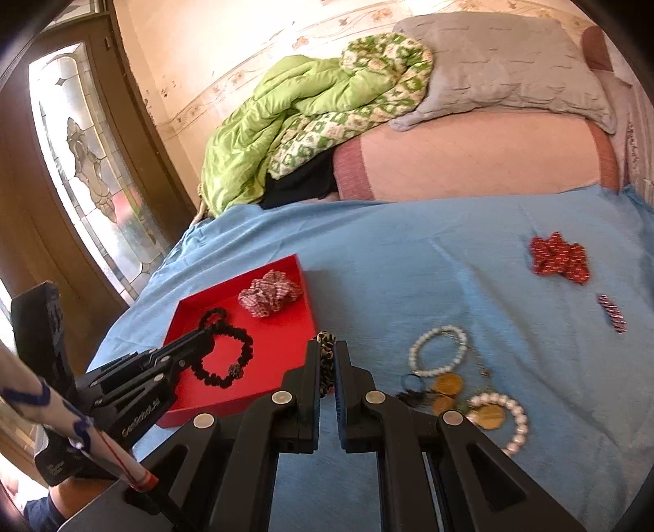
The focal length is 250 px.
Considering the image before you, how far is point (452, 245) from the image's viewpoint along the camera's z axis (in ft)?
1.11

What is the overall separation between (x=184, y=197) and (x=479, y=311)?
1.31 metres

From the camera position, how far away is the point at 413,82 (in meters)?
0.40

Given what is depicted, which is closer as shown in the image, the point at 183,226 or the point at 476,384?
the point at 476,384

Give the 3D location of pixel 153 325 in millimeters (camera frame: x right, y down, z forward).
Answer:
(-352, 90, 432)

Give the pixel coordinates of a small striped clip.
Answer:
(611, 313)

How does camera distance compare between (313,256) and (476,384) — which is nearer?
(476,384)

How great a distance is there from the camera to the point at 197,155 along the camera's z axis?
1.04 m

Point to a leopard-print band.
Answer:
(327,344)

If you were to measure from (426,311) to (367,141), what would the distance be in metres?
0.45

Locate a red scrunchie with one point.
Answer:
(558, 258)

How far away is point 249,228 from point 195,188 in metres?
0.81

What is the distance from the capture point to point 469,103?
0.37 metres

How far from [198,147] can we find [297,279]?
1067mm

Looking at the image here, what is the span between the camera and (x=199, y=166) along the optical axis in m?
1.09

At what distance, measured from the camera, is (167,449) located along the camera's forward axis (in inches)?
1.80

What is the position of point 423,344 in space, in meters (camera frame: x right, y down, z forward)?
(0.103, 0.063, 0.236)

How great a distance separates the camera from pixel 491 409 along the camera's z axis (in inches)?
6.05

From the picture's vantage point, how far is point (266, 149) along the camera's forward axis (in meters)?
0.65

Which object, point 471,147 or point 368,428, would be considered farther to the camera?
point 471,147
